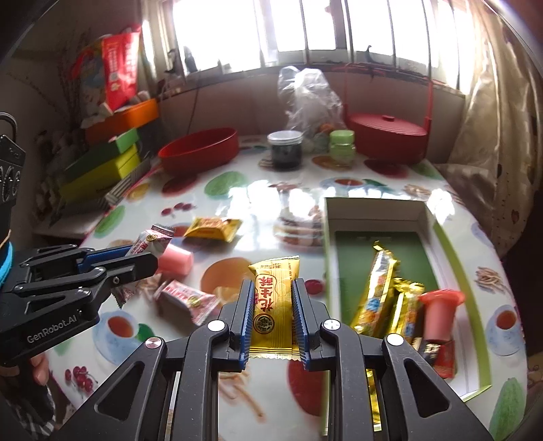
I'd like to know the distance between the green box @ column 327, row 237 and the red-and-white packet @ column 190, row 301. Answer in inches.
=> Just about 5.9 in.
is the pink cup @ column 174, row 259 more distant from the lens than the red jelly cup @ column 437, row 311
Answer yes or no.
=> yes
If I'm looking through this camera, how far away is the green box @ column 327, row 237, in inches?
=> The green box @ column 327, row 237 sits about 8.1 in away.
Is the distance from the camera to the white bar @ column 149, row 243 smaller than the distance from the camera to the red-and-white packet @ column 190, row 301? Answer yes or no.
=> yes
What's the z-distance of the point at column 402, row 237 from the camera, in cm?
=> About 22.9 cm.
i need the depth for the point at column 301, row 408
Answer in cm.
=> Around 11.8 cm.
